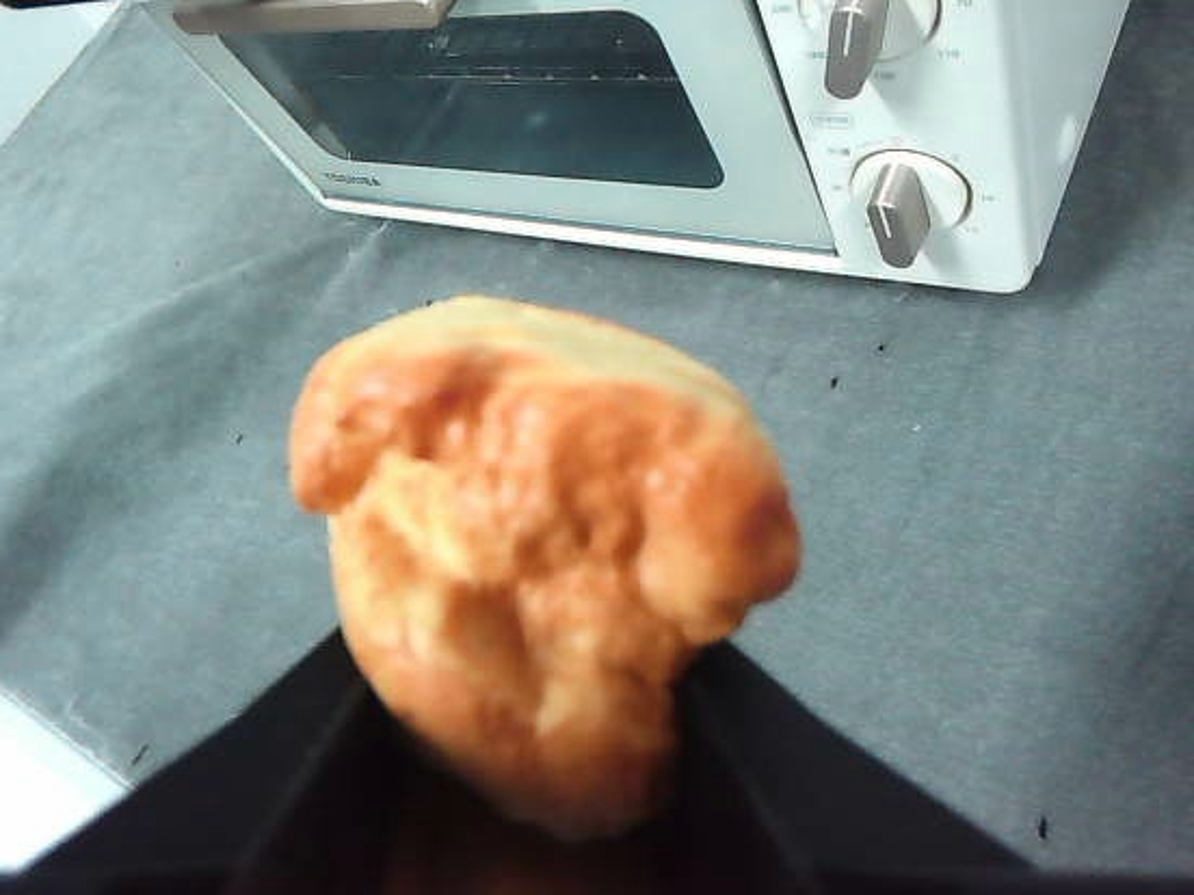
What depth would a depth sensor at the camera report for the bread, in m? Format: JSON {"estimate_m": 0.083}
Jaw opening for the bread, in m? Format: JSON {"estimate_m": 0.043}
